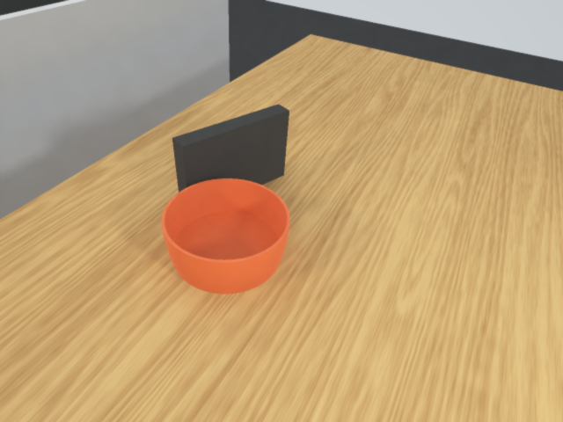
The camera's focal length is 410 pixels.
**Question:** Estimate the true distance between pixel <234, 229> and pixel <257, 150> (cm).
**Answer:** 10.5

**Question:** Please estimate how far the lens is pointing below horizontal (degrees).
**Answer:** 40

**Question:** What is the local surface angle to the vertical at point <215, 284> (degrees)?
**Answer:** 8

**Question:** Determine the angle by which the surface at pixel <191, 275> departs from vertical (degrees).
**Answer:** 8

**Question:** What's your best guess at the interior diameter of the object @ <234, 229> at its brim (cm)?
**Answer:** 12.4

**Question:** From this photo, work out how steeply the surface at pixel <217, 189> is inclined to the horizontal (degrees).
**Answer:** 87

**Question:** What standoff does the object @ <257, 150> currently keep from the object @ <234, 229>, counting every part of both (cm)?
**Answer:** 0.8

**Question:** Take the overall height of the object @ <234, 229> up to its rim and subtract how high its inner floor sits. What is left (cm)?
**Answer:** 4.4

